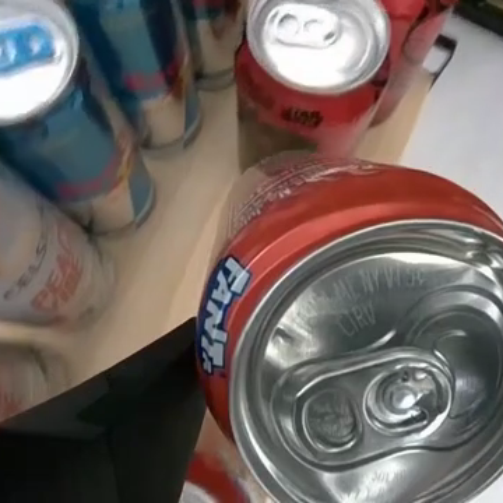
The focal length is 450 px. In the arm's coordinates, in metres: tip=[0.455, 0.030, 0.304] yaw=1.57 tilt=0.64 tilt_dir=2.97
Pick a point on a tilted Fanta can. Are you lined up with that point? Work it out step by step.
Tilted Fanta can: at (379, 336)
Spot straight below the gripper: (340, 334)
Offset right in the image ≈ -0.002 m
Offset up in the image ≈ -0.005 m
Image right, in the arm's axes = (cos(yaw), sin(yaw)) = (cos(1.57), sin(1.57)) = (0.001, 1.000)
Image up, in the arm's axes = (-sin(yaw), cos(yaw)) = (-1.000, 0.001)
Move = offset right × image right + offset up × image up = -0.002 × (0.001, 1.000) + (-0.005) × (-1.000, 0.001) = (0.005, -0.002) m
New position = tip + move = (0.455, 0.030) + (0.005, -0.002) = (0.460, 0.028) m
Distance to move = √(0.005² + (-0.002)²) = 0.005 m
Lined up (within 0.02 m)? 0.005 < 0.02, so yes
